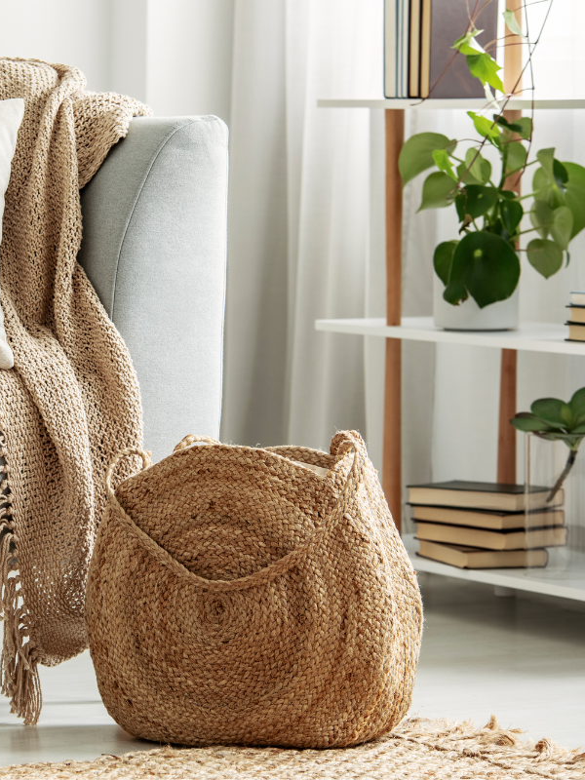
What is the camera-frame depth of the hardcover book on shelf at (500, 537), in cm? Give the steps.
Opposite edges: (417, 534), (565, 539)
Actual size across the line of sight ≈ 25.3 cm
Size in the image = √((565 − 417)² + (539 − 534)²) = 148 px
Focal length ≈ 2620 px
Distance from the camera = focal length × actual size ÷ size in the image = 2620 × 25.3 ÷ 148 = 447.9 cm
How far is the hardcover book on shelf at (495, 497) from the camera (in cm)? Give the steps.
Opposite edges: (408, 490), (564, 502)
Actual size across the line of sight ≈ 27.2 cm
Size in the image = √((564 − 408)² + (502 − 490)²) = 156 px
Distance from the camera = focal length × actual size ÷ size in the image = 2620 × 27.2 ÷ 156 = 456.8 cm
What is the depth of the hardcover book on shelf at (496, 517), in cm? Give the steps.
Opposite edges: (412, 516), (564, 519)
Actual size across the line of sight ≈ 26.0 cm
Size in the image = √((564 − 412)² + (519 − 516)²) = 152 px
Distance from the camera = focal length × actual size ÷ size in the image = 2620 × 26.0 ÷ 152 = 448.2 cm
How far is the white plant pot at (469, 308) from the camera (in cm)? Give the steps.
Opposite edges: (433, 301), (518, 304)
Actual size across the line of sight ≈ 15.2 cm
Size in the image = √((518 − 433)² + (304 − 301)²) = 85 px
Distance from the camera = focal length × actual size ÷ size in the image = 2620 × 15.2 ÷ 85 = 468.5 cm
